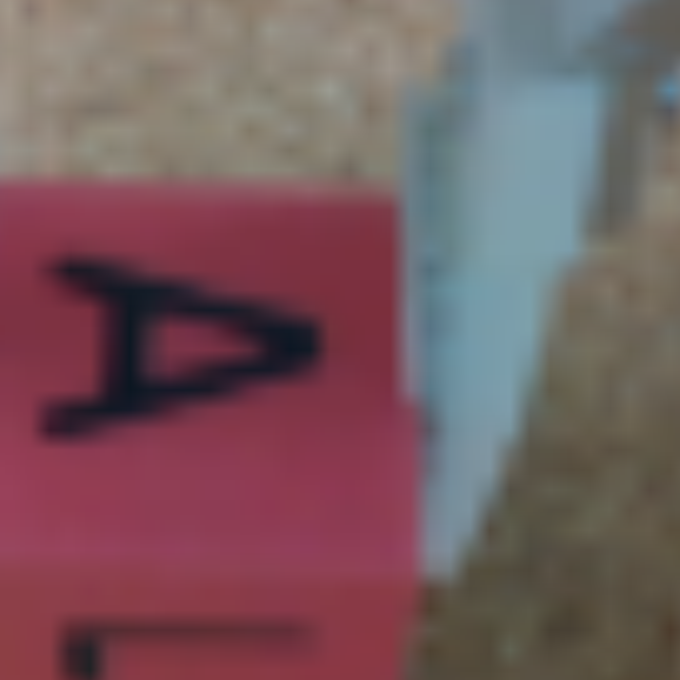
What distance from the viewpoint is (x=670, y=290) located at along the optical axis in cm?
25.9

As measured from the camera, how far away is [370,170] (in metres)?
0.270

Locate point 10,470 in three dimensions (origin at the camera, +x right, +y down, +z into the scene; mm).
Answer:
(-27, 11, 171)

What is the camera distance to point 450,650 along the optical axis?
23.0cm

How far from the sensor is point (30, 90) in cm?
27.7

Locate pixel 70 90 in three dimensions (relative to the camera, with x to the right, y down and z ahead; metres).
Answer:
(-0.036, -0.033, 0.277)

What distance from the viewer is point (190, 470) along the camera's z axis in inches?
6.77

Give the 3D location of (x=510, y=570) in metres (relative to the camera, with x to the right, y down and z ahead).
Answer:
(0.019, 0.026, 0.236)

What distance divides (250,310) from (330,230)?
0.035ft

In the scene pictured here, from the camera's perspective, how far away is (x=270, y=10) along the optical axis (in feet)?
0.939

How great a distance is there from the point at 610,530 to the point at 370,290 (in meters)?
0.070

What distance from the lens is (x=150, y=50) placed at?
28.2 cm

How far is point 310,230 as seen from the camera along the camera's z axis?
0.182m

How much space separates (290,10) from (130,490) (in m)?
0.129

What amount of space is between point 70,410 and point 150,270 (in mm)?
15

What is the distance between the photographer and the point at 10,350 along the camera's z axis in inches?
6.94
